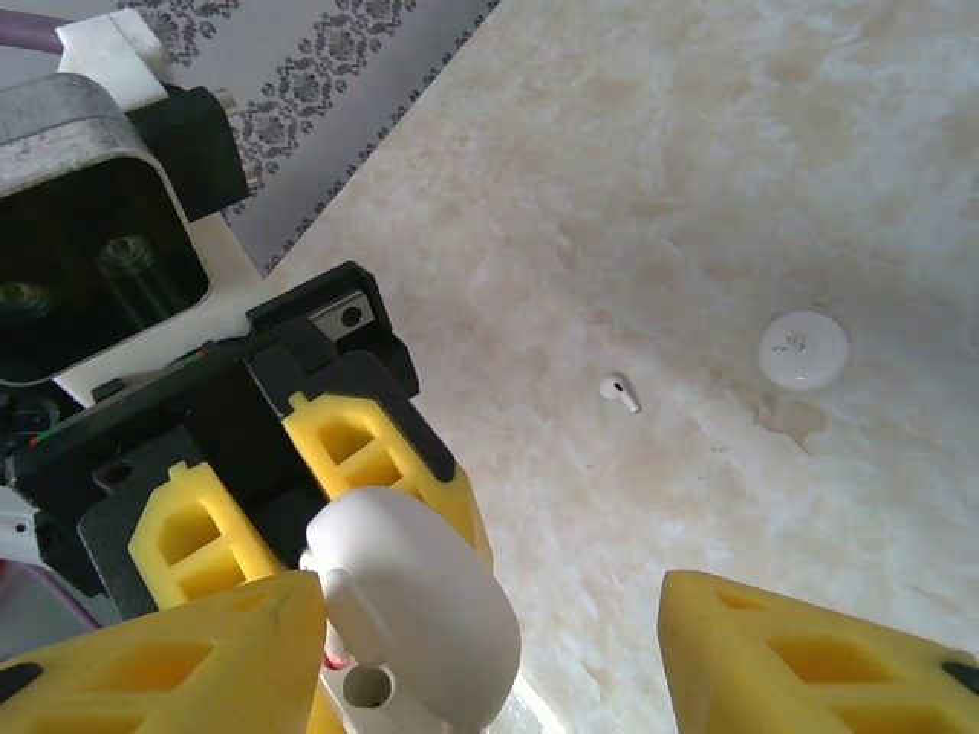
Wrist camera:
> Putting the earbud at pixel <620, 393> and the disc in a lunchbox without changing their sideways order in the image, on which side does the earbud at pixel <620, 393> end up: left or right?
Left.
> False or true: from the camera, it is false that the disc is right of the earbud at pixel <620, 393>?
False.
